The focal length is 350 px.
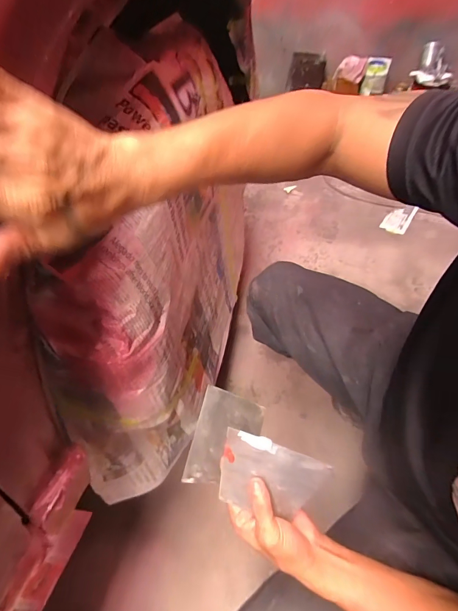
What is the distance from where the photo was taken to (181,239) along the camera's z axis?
50.7 cm

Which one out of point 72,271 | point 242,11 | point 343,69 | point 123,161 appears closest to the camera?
point 123,161

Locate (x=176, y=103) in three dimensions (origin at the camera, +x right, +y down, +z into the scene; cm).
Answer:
(-6.9, -26.4, 45.2)

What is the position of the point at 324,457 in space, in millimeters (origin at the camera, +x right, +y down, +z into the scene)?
(219, 347, 788)

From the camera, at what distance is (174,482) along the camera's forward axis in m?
0.81

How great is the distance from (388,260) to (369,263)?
0.189ft

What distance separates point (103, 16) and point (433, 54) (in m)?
1.74

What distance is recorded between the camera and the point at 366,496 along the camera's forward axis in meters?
0.54

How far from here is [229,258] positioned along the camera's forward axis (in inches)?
32.32

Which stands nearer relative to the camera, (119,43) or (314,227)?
(119,43)

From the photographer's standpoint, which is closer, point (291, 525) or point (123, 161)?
point (123, 161)

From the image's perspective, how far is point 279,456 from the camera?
41.6cm

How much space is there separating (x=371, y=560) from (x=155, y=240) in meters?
0.46

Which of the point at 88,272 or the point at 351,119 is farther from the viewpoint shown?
the point at 88,272

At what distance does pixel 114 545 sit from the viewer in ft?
2.30

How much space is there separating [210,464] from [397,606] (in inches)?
9.87

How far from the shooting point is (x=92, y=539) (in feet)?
2.27

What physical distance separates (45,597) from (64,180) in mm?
567

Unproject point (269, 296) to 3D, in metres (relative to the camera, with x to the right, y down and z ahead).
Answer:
(0.077, -0.017, 0.655)

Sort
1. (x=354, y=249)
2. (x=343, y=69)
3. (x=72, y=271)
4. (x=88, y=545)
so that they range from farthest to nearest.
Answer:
(x=343, y=69) → (x=354, y=249) → (x=88, y=545) → (x=72, y=271)

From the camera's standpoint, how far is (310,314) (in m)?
0.62

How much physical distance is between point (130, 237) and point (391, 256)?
98.0 cm

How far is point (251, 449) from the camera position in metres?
0.42
